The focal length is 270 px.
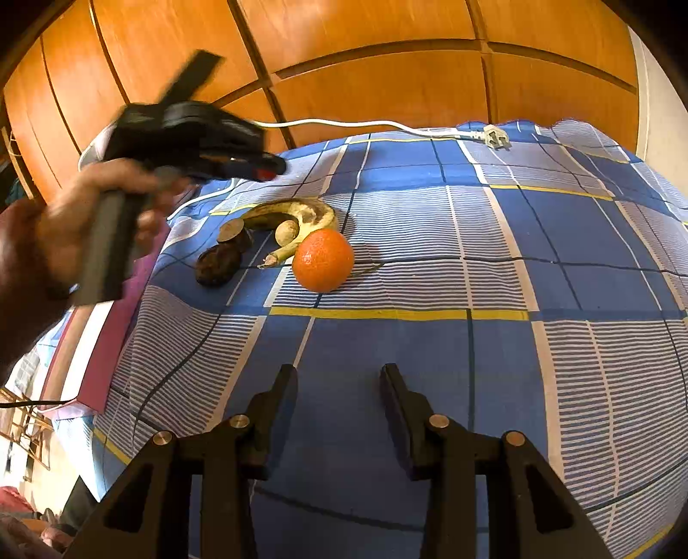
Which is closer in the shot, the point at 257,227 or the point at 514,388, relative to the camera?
the point at 514,388

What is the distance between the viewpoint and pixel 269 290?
19.3 centimetres

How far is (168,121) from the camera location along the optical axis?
0.110 meters

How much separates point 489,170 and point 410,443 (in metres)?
0.285

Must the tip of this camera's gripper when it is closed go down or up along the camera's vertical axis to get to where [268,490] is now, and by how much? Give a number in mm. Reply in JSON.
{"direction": "down", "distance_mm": 52}

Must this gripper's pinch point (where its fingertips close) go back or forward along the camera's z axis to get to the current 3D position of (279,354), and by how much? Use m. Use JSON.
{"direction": "forward", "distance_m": 0.021}

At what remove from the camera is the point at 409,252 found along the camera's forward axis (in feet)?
0.591

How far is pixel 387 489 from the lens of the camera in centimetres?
8.7

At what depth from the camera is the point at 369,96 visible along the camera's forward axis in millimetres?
353

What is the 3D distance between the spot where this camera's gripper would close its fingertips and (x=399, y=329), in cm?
4.0

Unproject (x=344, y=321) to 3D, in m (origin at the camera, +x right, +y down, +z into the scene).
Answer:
(0.004, 0.013, 0.155)

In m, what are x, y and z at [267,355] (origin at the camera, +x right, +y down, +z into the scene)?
(-0.042, 0.033, 0.152)

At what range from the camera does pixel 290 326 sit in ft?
0.537

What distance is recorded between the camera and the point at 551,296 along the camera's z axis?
0.123 metres

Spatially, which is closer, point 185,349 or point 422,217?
point 185,349

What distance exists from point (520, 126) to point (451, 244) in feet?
1.226

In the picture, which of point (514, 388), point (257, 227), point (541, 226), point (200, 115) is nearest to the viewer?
point (514, 388)

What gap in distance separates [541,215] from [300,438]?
0.793 feet

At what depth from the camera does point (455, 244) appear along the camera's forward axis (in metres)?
0.173

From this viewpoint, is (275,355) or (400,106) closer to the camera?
(275,355)

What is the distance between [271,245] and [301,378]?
14.0cm

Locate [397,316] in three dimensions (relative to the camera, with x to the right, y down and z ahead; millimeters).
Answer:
(33, 10, 148)

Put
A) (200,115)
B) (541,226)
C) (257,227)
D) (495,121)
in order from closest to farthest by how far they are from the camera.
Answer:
1. (200,115)
2. (541,226)
3. (257,227)
4. (495,121)

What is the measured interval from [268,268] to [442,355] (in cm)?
15.1

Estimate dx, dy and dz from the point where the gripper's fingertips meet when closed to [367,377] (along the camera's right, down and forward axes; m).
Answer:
(0.013, 0.002, -0.002)

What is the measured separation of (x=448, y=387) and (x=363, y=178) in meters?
0.240

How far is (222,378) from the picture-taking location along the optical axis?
5.80 inches
